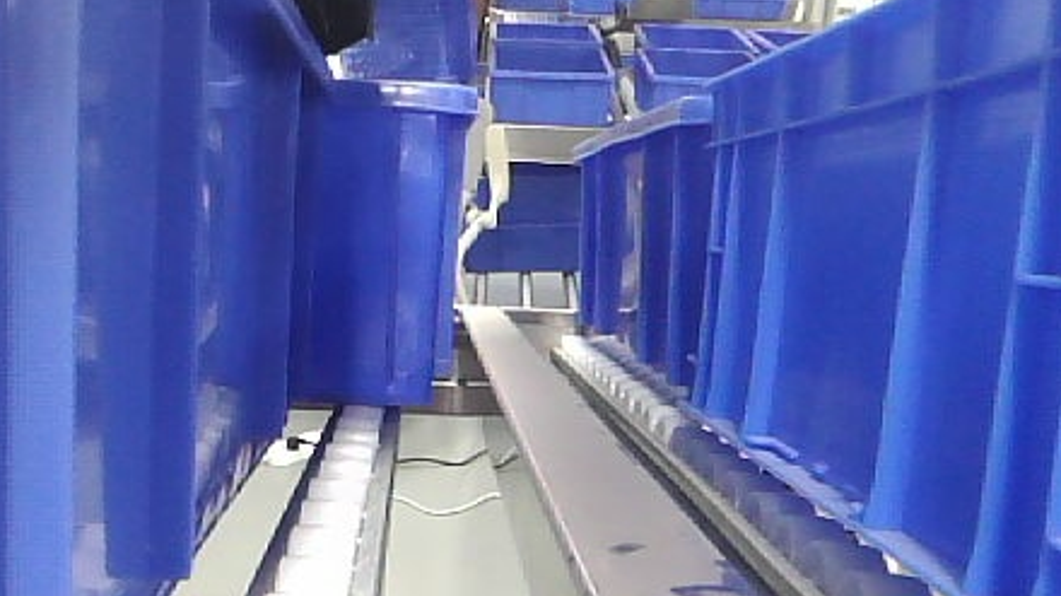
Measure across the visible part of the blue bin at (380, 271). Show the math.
True span ≈ 17.2 cm
Endpoints: (373, 403), (391, 82)
Apparent span = √((391 - 373)² + (403 - 82)²) = 322 px
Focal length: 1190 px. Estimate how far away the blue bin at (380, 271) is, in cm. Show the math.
Distance = focal length · true span / apparent span = 1190 · 17.2 / 322 = 63.6 cm
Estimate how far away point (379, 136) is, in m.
0.623
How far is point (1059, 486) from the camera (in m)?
0.252
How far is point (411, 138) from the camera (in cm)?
62.6
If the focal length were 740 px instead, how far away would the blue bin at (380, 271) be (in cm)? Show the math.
Distance = focal length · true span / apparent span = 740 · 17.2 / 322 = 39.5 cm
